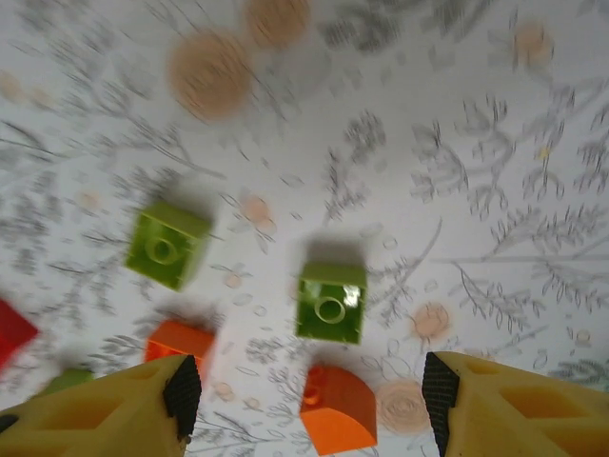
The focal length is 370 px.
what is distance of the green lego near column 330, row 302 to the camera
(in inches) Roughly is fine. 7 in
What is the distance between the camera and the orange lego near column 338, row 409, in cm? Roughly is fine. 18 cm
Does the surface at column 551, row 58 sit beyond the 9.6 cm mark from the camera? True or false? true
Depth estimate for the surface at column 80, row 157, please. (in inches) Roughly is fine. 8 in
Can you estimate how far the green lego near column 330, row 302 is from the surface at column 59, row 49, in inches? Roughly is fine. 7 in
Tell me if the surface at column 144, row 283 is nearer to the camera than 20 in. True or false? true
